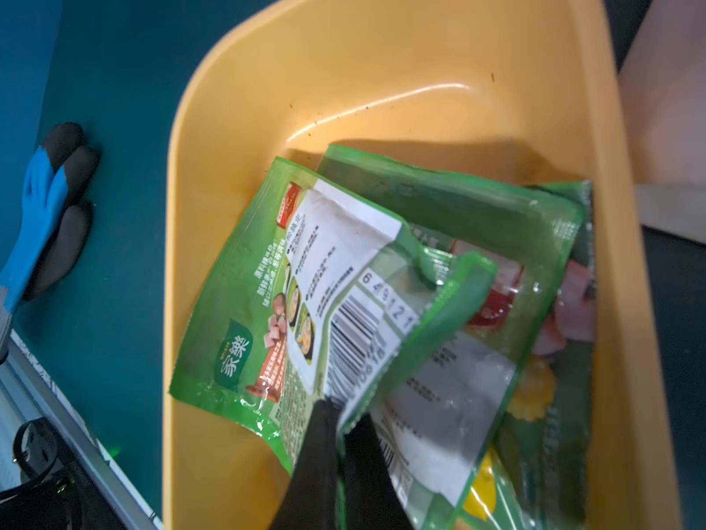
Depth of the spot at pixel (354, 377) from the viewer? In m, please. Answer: 0.085 m.
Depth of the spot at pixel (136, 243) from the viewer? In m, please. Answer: 0.254 m.
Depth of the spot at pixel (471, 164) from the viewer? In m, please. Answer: 0.145 m.
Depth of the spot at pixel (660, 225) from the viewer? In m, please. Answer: 0.122 m.
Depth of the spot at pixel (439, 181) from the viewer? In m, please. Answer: 0.115 m.
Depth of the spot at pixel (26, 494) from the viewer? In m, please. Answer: 0.237 m.
